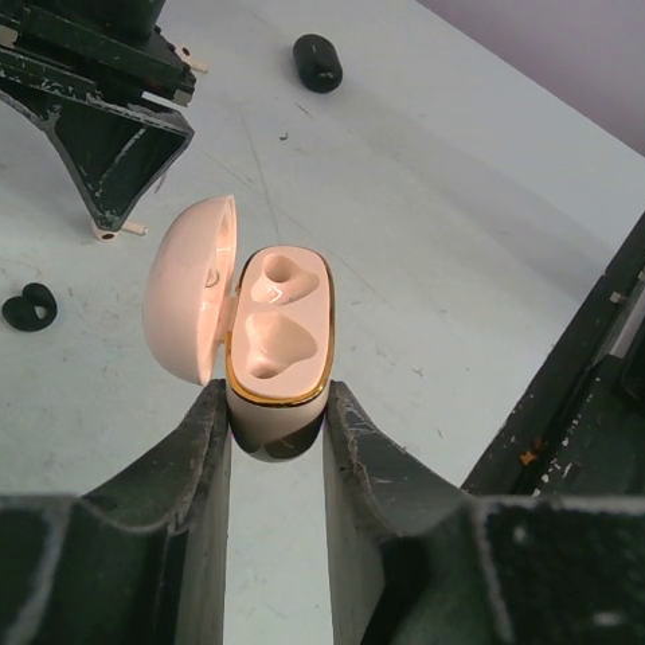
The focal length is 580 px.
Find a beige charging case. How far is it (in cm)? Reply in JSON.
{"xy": [270, 319], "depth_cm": 12.4}
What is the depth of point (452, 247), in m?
0.428
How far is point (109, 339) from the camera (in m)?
0.299
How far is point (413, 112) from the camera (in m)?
0.528
